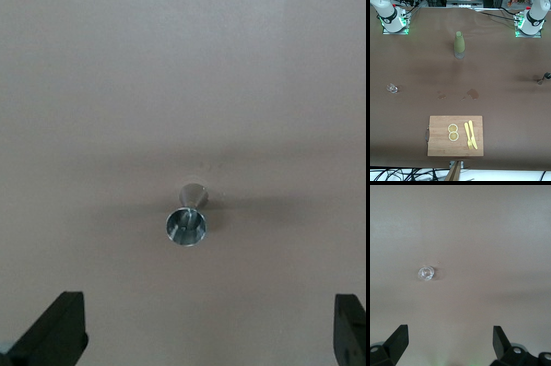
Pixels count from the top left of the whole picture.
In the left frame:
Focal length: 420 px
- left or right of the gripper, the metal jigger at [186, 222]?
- Left.
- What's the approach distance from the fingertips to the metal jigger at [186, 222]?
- 34.3 cm.
